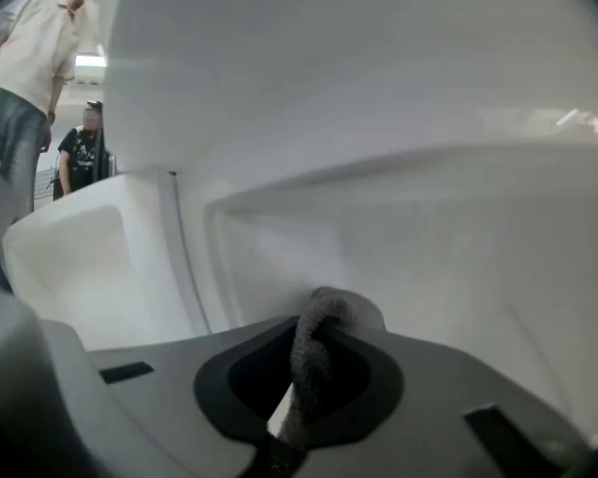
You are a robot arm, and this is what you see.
Give me the depth of the crumpled grey cloth at (305, 369). Answer in inches. Answer in JSON.
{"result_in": 3.2}

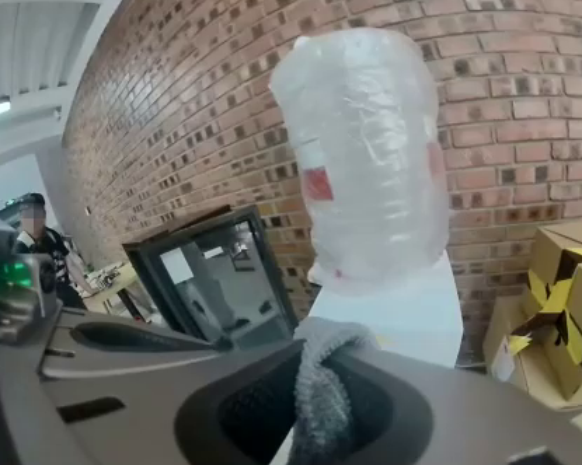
Give me the depth of point (152, 177). Answer in inches. Answer in JSON.
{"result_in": 42.0}

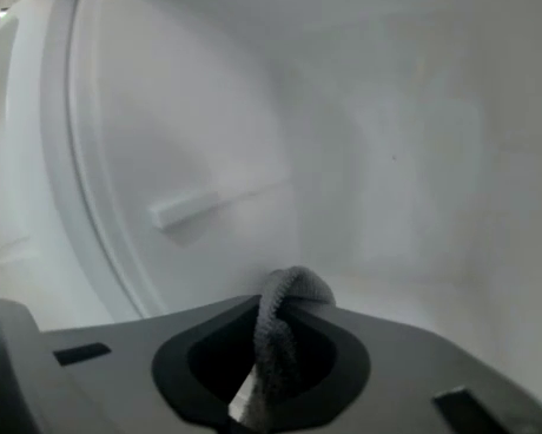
Give me the depth of point (409, 331). Answer in inches. Answer in JSON.
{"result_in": 2.1}

